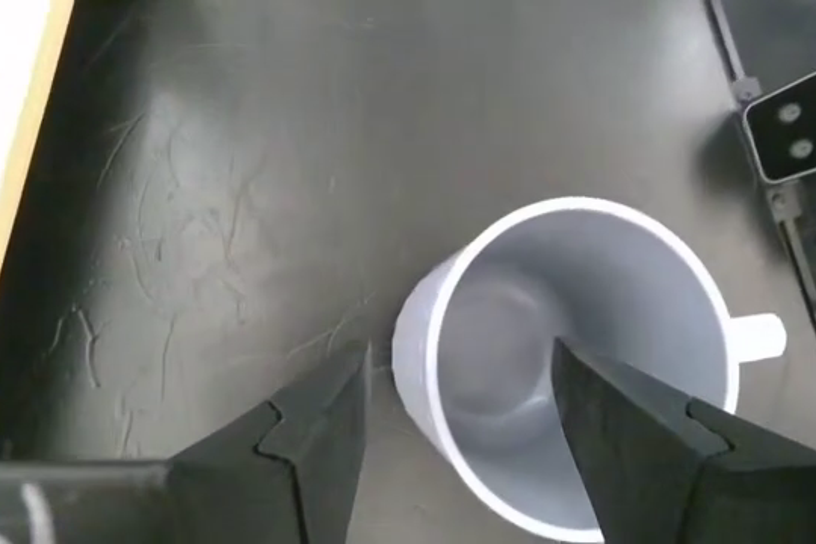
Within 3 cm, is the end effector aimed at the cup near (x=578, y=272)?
no
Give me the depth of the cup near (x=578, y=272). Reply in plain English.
Roughly 17.9 cm from the viewpoint.
